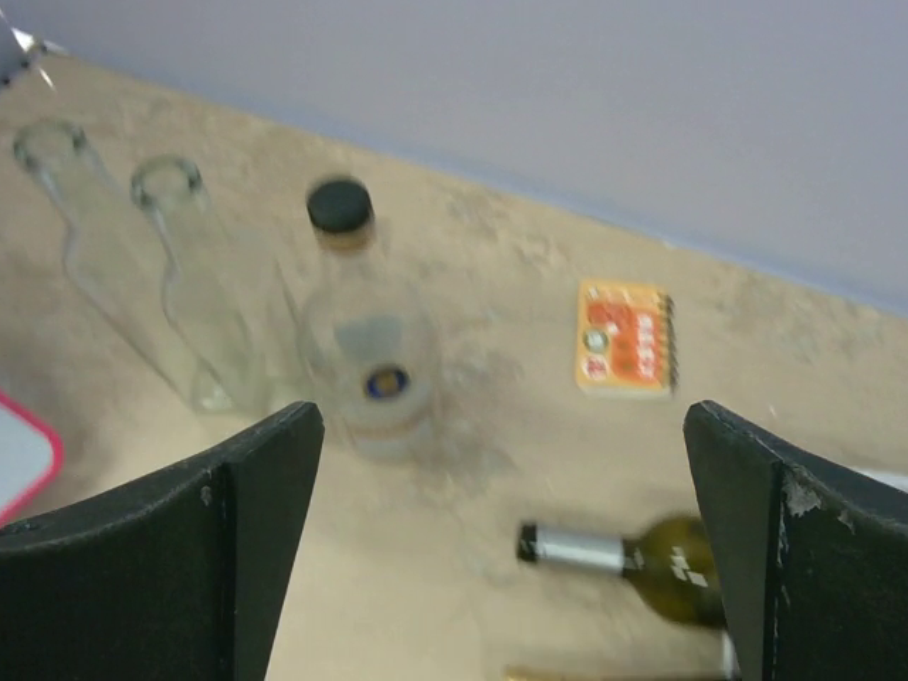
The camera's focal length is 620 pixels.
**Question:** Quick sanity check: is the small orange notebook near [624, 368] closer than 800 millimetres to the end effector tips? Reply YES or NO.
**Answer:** YES.

